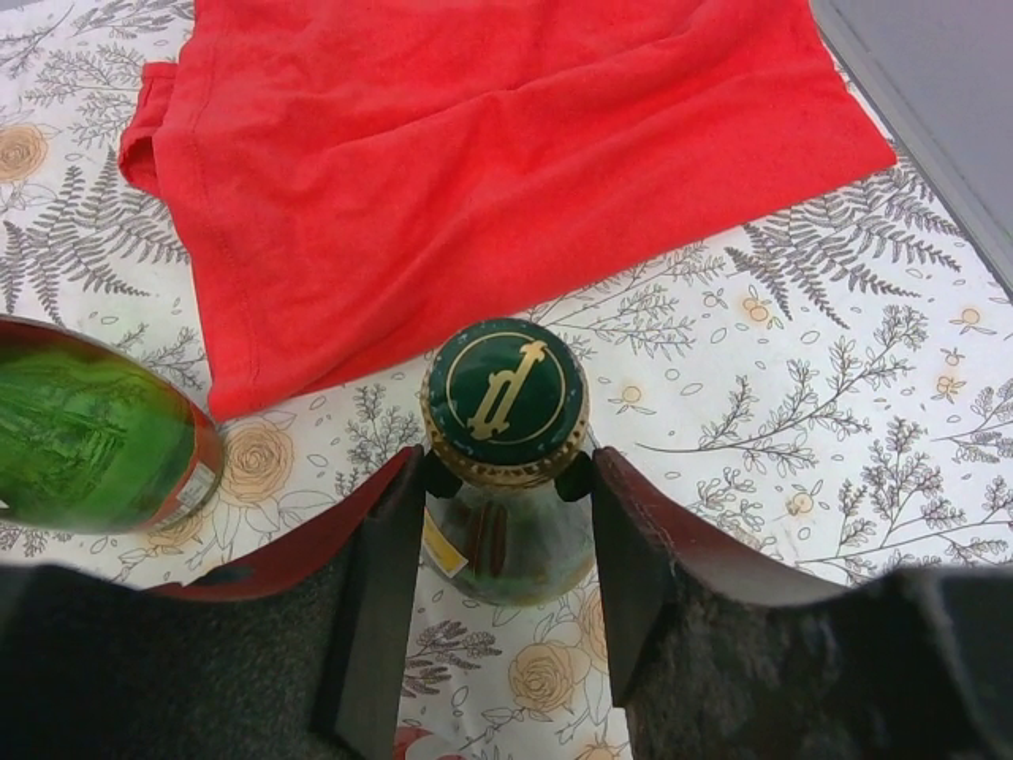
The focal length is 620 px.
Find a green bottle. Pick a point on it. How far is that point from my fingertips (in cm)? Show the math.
Where the fingertips would meet: pixel (509, 464), depth ≈ 14.9 cm
Green bottle: pixel (106, 450), depth ≈ 20.1 cm
Ahead = object depth − fingertip depth = 20.1 − 14.9 = 5.2 cm
Right of the fingertips ≈ -13.2 cm
Down from the fingertips ≈ 0.2 cm
Distance = √(ahead² + right² + down²) = √(5.2² + (-13.2)² + 0.2²) = 14.2 cm
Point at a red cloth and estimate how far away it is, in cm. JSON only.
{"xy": [385, 174], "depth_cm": 31.3}
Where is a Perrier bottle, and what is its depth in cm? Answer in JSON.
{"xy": [508, 534], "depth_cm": 15.5}
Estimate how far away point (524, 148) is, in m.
0.324
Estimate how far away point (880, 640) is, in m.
0.040
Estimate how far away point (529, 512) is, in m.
0.152
